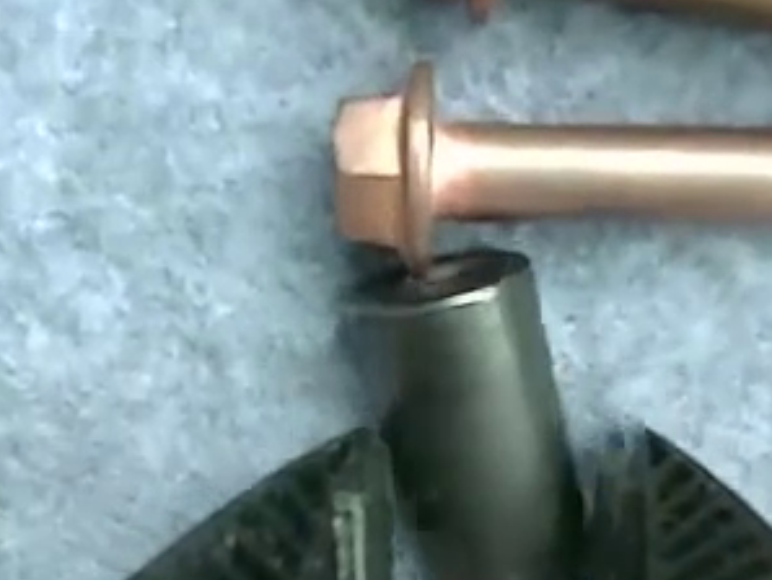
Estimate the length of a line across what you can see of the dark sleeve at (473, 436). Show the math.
Physical size ≈ 1.6 cm
Edges: (393, 455), (562, 417)
Apparent size = √((562 − 393)² + (455 − 417)²) = 173 px
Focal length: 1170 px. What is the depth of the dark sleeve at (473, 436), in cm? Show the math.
Depth = focal length × physical size / apparent size = 1170 × 1.6 / 173 = 10.8 cm
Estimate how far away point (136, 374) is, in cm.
12.5
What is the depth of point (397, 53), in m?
0.116
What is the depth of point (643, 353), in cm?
12.2
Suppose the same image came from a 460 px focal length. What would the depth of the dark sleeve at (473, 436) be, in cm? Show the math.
Depth = focal length × physical size / apparent size = 460 × 1.6 / 173 = 4.3 cm
